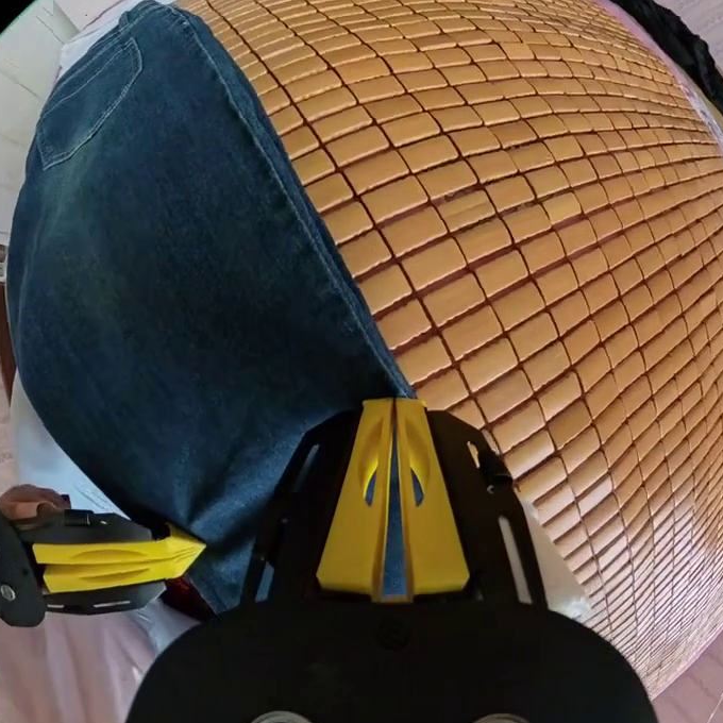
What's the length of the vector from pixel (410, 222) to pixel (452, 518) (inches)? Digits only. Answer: 7.0
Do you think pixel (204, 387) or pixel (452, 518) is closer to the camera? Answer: pixel (452, 518)
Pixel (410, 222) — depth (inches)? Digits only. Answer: 7.3
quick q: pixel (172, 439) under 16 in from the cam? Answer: Yes.
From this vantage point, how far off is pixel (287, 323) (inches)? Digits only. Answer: 6.5
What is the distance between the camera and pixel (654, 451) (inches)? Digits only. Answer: 7.3
